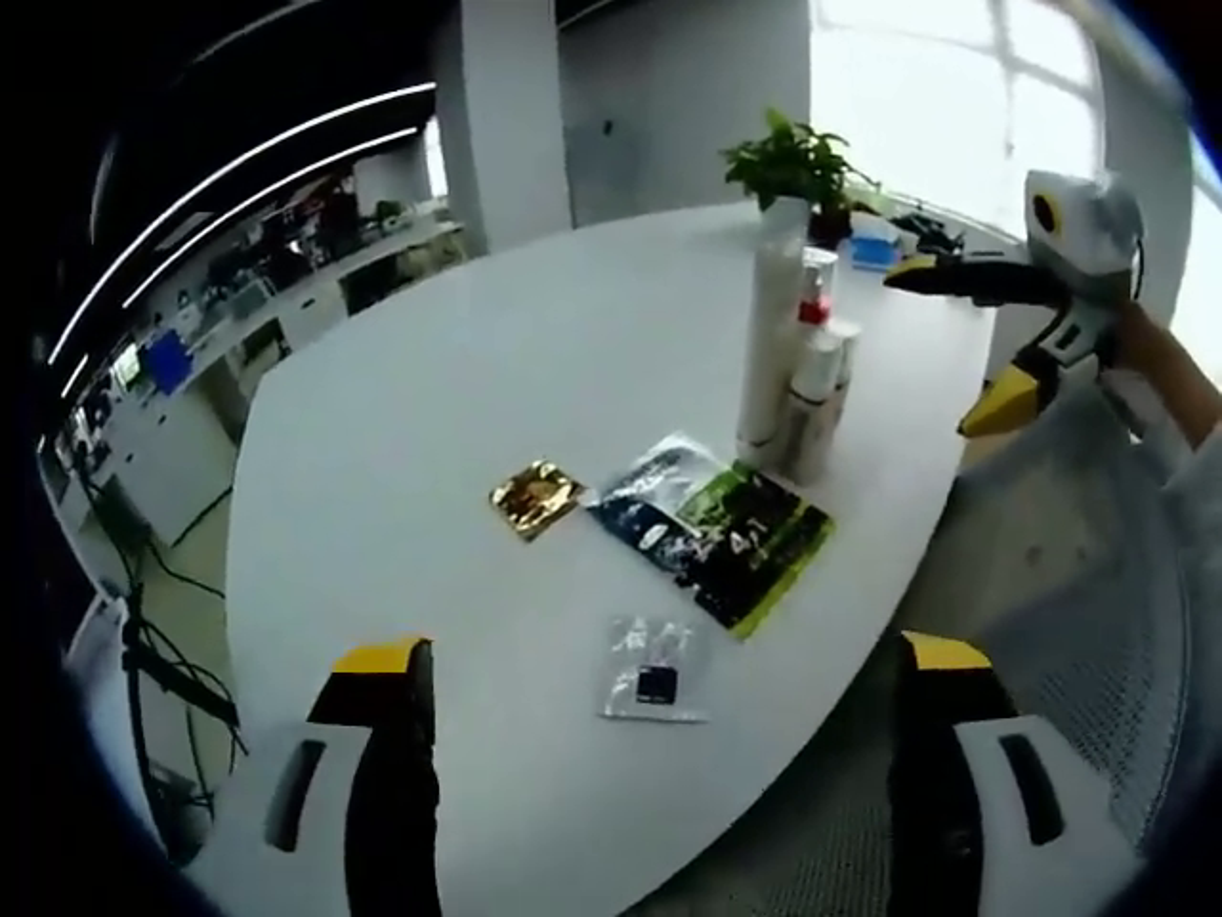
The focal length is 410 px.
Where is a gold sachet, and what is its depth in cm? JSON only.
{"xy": [533, 497], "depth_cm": 31.4}
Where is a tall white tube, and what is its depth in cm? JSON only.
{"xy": [770, 335], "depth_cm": 23.3}
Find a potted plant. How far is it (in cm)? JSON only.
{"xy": [799, 163], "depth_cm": 77.0}
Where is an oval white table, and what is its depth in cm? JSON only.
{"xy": [440, 363], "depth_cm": 49.6}
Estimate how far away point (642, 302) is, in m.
0.586
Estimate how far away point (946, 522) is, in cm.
27.4
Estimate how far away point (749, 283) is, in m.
0.641
